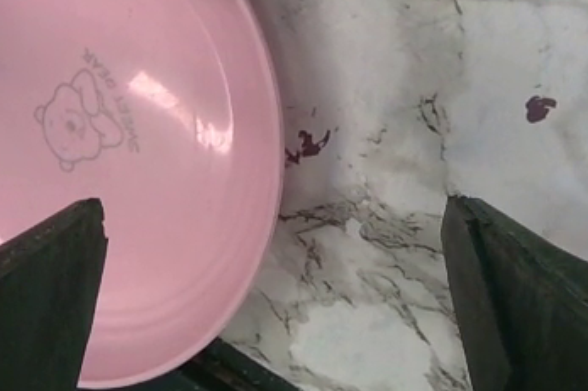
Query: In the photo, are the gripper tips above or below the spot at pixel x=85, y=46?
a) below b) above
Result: a) below
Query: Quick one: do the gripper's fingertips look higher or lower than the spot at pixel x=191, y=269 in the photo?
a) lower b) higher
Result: b) higher
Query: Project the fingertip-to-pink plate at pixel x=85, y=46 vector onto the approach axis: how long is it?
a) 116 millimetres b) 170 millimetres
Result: a) 116 millimetres
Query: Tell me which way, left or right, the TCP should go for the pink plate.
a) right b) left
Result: b) left
